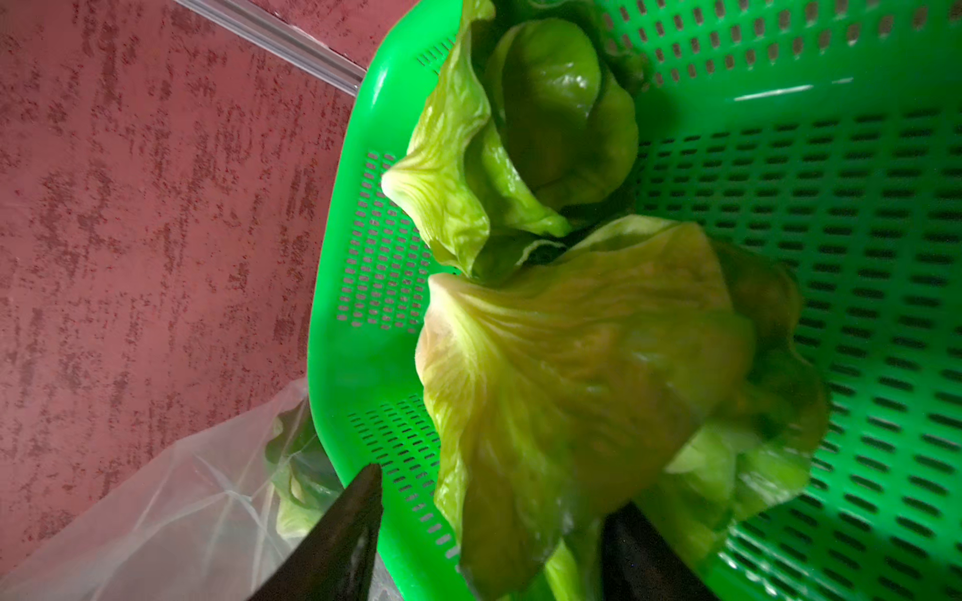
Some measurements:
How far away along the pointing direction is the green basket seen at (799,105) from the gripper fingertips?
Around 3.7 inches to go.
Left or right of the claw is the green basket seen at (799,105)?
Looks like right.
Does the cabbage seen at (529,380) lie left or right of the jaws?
Pretty sure it's right.
